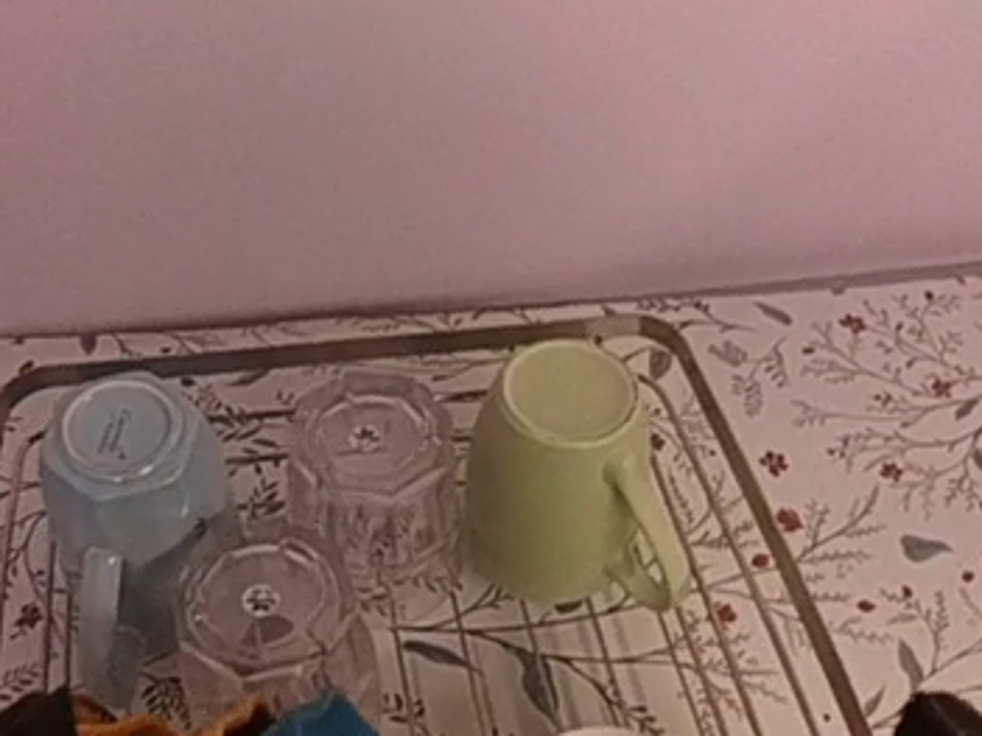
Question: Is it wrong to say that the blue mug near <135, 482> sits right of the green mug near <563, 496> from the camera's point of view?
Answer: yes

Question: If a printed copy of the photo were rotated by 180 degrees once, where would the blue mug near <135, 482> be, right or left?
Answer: right

